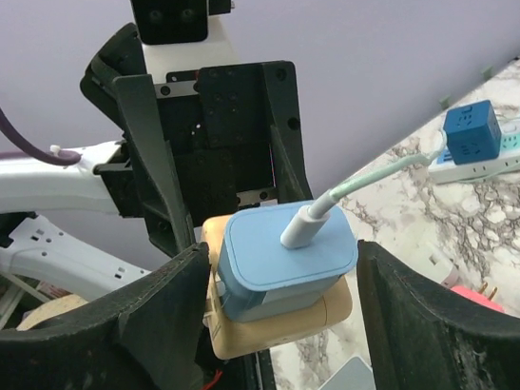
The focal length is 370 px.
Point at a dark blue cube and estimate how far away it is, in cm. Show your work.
Pixel: (471, 126)
Edges: (467, 106), (478, 161)
Size in the image = √((478 - 467)² + (161 - 106)²) = 56 px
Actual size ≈ 7.8 cm
Depth = focal length · actual size / size in the image = 370 · 7.8 / 56 = 51.5 cm
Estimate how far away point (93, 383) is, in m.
0.065
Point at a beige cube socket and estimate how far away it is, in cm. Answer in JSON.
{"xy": [234, 339], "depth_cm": 14.1}
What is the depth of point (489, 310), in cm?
8.0
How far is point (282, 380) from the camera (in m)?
0.483
